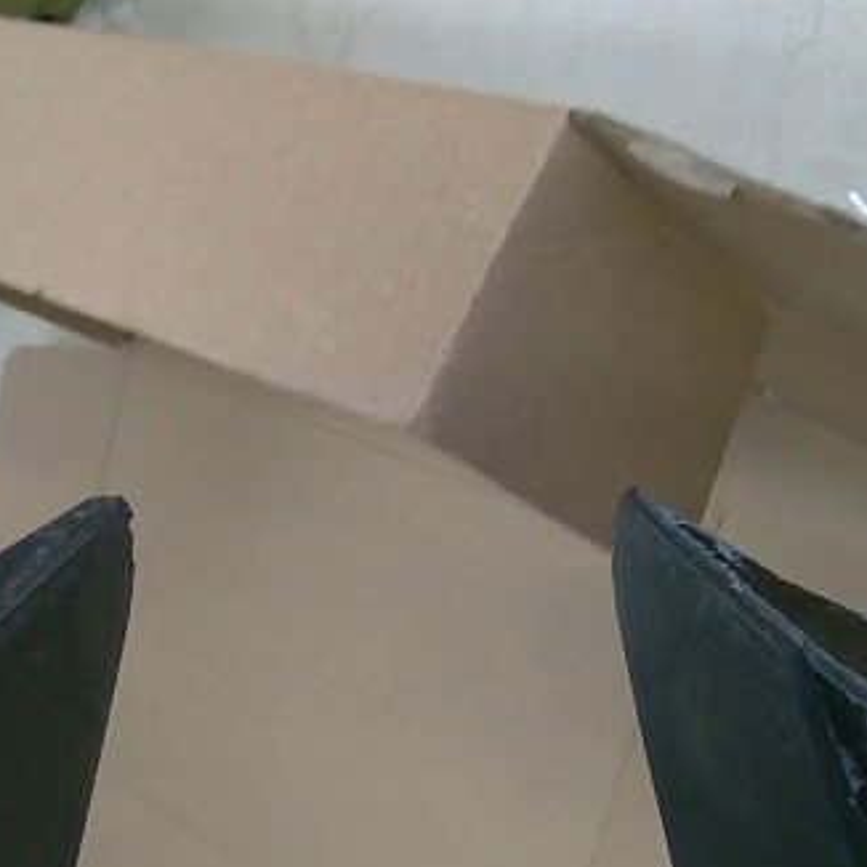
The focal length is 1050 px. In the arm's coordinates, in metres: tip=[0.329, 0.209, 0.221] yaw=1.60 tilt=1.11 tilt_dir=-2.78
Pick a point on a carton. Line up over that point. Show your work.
Carton: pixel (405, 323)
Where the gripper would land: (744, 522)
Gap right in the picture ≈ 0.000 m
Gap up in the picture ≈ 0.030 m
Picture right, in the arm's axes = (cos(yaw), sin(yaw)) = (cos(1.60), sin(1.60)) = (-0.029, 1.000)
Picture up, in the arm's axes = (-sin(yaw), cos(yaw)) = (-1.000, -0.029)
Move = gap right × picture right + gap up × picture up = 0.000 × (-0.029, 1.000) + 0.030 × (-1.000, -0.029) = (-0.030, -0.001) m
Target = tip + move = (0.329, 0.209) + (-0.030, -0.001) = (0.299, 0.208) m
Distance to move = √((-0.030)² + (-0.001)²) = 0.030 m
Lined up before the move (within 0.02 m)? 0.030 ≥ 0.02, so no
